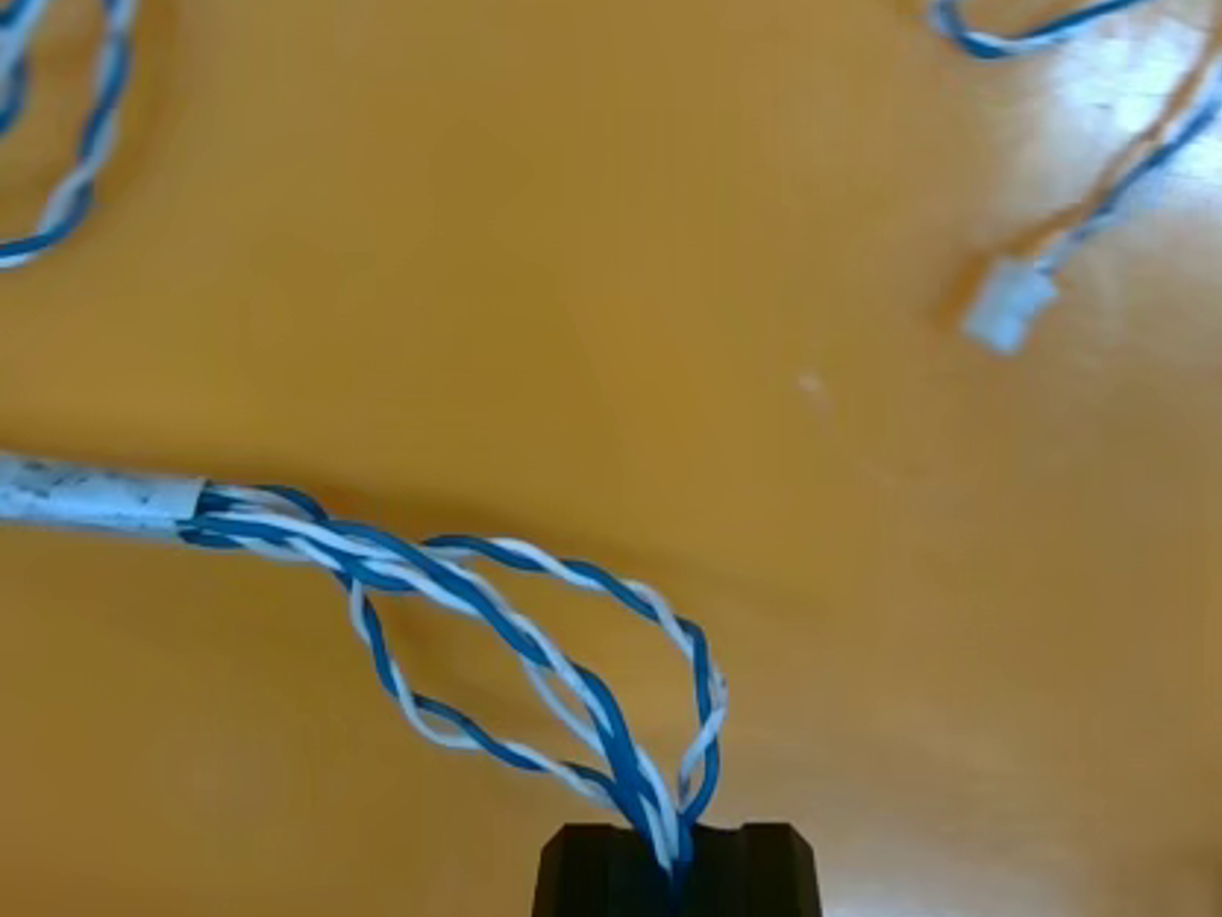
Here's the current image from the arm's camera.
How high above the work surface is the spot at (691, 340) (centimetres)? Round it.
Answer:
approx. 0cm
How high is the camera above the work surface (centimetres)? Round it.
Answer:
approx. 11cm
